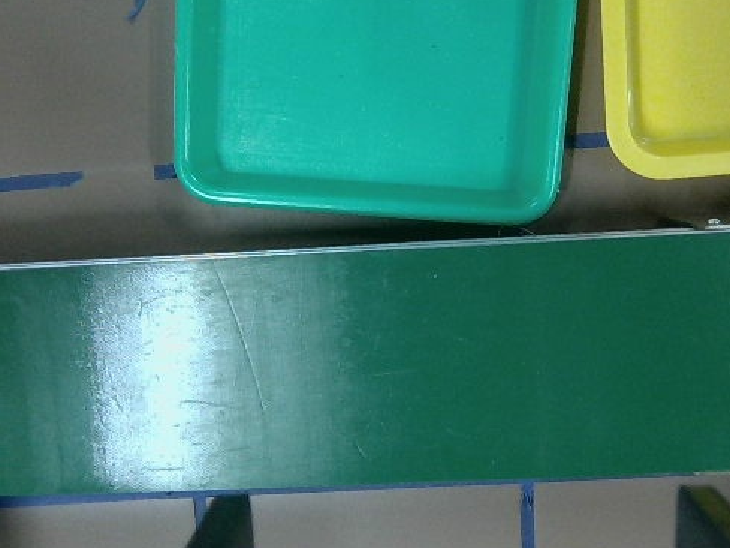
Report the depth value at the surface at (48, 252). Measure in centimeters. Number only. 51.6
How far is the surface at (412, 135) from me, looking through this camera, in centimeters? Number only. 46.9
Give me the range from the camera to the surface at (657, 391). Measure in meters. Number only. 0.409
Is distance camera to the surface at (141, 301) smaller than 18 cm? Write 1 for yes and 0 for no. 0
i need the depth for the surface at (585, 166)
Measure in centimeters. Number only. 46.2
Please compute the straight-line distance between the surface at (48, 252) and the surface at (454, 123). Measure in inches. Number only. 12.0
